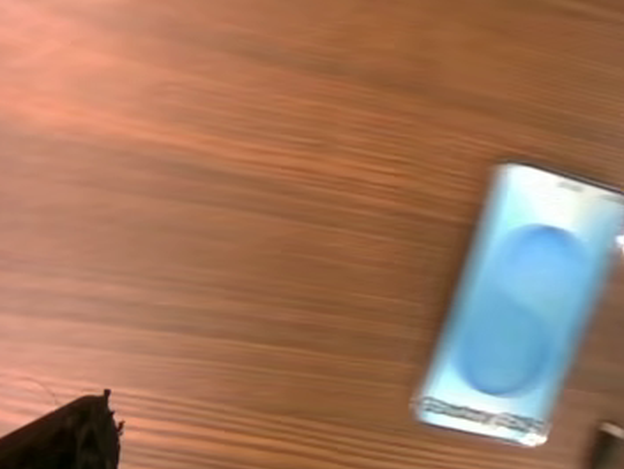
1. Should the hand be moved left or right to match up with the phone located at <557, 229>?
Hmm, right.
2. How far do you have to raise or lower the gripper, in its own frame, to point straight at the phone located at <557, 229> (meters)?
You'd move 0.057 meters down.
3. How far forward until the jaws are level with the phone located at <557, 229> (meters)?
The phone located at <557, 229> is 0.192 meters ahead.
